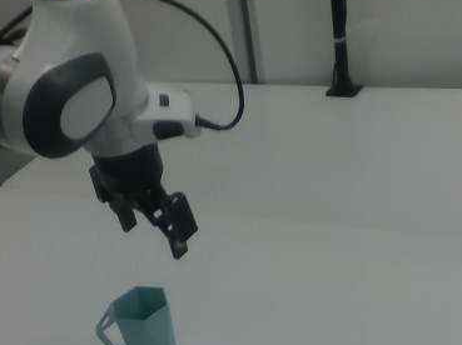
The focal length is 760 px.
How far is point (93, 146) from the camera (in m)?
0.803
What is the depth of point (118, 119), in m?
0.774
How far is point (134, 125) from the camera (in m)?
0.785
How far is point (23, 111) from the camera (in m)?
0.667
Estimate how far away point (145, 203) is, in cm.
88.1
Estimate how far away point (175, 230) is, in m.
0.873
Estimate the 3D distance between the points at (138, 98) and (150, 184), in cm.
11.1
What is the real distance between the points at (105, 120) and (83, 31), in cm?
10.4
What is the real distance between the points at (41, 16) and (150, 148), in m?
0.192
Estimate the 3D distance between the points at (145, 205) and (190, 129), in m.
0.121
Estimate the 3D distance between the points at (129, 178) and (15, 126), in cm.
18.1
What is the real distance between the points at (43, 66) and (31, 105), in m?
0.037
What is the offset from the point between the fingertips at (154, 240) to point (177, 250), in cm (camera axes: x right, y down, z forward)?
3.1, 1.3, -4.0
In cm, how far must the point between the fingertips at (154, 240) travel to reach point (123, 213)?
5.3
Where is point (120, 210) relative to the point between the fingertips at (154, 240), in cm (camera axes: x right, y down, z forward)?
-4.2, -3.8, -0.5
